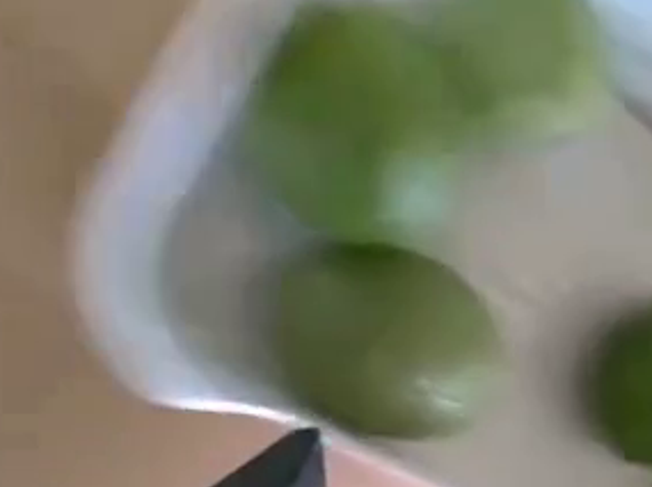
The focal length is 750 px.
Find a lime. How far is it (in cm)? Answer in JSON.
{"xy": [387, 334], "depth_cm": 17.1}
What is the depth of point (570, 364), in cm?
23.1
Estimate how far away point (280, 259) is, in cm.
19.2
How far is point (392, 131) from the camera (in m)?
0.16
